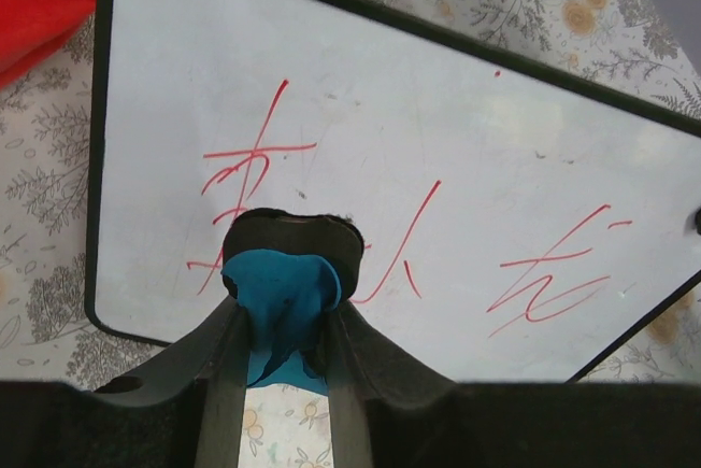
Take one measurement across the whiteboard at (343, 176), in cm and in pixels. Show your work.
True size ≈ 26.0 cm
Edges: (100, 144), (689, 222)
Size in the image = sqrt((689 - 100)^2 + (222 - 144)^2) = 594 px
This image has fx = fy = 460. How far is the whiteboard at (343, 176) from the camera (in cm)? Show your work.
Distance = focal length * true size / size in the image = 460 * 26.0 / 594 = 20.1 cm
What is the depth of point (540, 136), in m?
0.18
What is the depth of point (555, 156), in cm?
18.8
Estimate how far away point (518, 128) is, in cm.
18.0
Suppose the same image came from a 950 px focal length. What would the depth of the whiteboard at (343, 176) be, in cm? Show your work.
Distance = focal length * true size / size in the image = 950 * 26.0 / 594 = 41.6 cm
